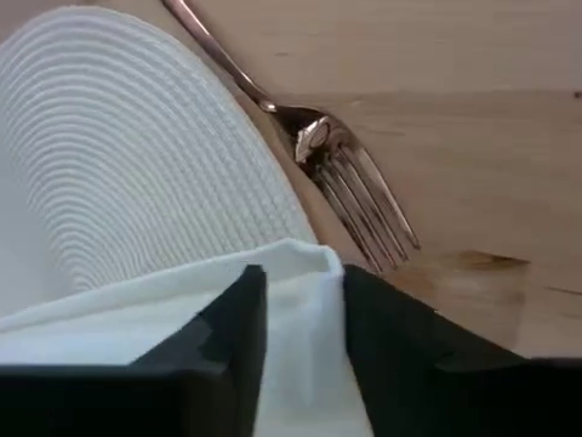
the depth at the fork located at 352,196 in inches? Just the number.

5.5

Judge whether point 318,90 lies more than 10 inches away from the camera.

No

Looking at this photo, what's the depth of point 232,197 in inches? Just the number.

6.5

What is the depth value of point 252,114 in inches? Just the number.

6.1

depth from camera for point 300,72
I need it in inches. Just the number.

5.5

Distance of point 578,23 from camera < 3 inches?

No

